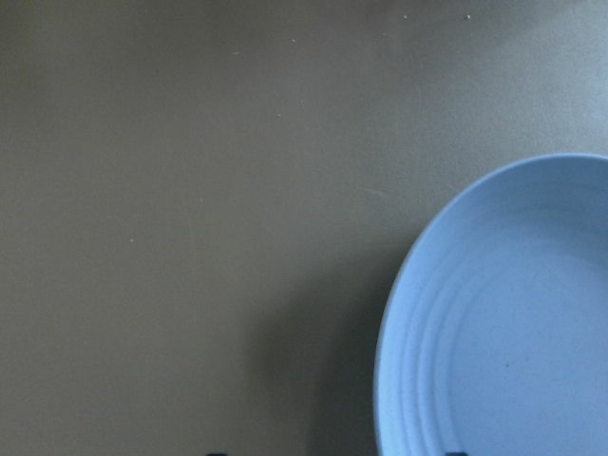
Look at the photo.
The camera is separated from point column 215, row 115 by 0.21 metres.
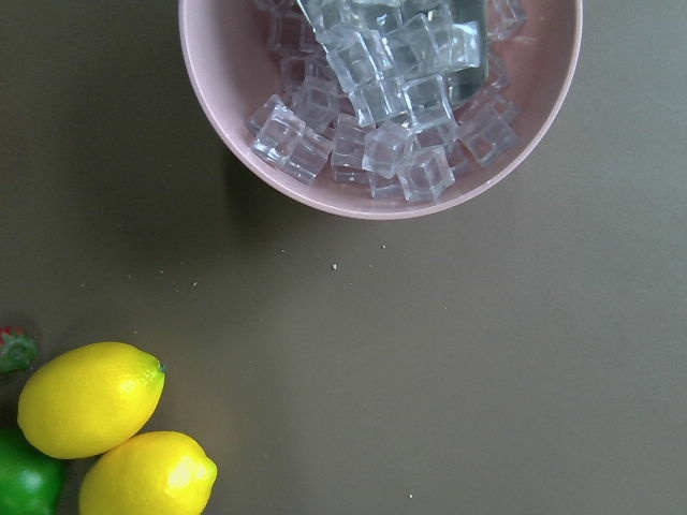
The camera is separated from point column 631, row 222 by 0.35 metres.
